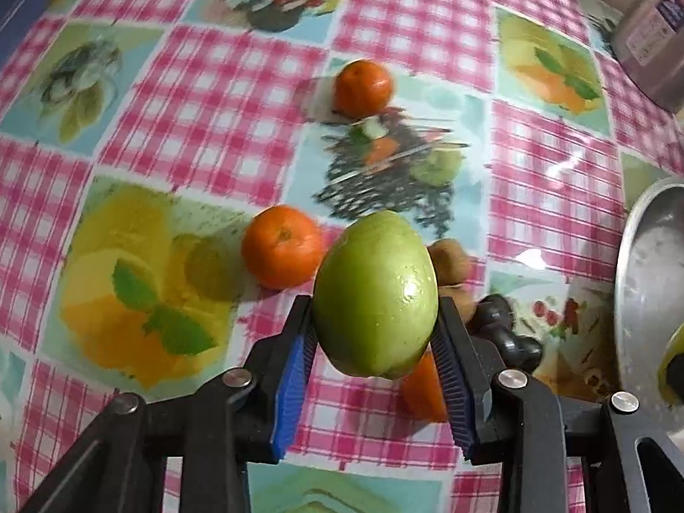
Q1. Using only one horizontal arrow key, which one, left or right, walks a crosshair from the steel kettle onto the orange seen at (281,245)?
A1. left

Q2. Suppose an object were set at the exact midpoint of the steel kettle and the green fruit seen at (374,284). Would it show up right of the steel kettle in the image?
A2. no

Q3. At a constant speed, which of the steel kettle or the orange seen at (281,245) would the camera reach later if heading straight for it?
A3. the steel kettle

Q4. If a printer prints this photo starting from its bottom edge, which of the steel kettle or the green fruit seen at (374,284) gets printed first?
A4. the green fruit

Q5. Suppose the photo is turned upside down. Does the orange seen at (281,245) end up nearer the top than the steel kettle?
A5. yes

